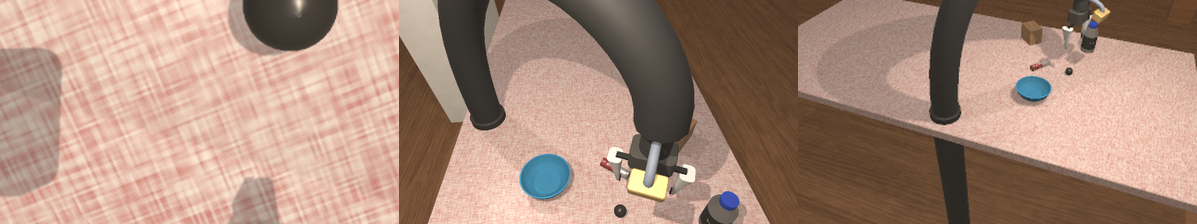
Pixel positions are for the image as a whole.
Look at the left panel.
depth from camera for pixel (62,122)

Its depth is about 0.215 m.

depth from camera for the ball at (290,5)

Its depth is about 0.181 m.

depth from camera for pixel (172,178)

Its depth is about 0.224 m.

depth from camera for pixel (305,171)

Its depth is about 0.226 m.

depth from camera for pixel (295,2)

Its depth is about 0.181 m.

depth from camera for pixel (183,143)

Its depth is about 0.220 m.

